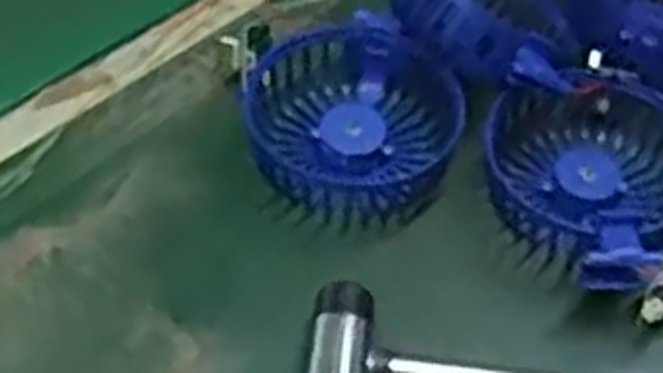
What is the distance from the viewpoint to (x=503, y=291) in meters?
0.48

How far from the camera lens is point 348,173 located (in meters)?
0.51

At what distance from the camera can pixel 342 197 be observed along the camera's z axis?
49.6 cm

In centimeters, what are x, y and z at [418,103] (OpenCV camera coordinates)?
(3.9, -3.7, 54.3)

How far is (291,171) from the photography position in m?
0.51

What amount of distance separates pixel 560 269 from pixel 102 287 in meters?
0.18

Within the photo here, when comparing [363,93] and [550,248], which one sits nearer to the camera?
[550,248]

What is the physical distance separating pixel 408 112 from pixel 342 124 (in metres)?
0.04

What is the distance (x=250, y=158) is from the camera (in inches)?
20.32

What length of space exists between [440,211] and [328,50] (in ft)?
0.29

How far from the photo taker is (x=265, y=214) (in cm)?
50.3

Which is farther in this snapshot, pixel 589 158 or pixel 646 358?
pixel 589 158

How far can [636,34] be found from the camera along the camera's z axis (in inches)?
21.21

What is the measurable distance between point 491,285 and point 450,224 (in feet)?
0.12

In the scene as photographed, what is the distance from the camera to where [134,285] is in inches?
18.86

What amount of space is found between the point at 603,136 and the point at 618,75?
0.095 ft

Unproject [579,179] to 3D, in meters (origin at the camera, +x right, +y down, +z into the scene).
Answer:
(0.103, -0.003, 0.506)

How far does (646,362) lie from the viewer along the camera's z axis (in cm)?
46.4

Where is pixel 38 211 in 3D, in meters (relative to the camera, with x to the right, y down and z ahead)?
(-0.117, 0.010, 0.495)
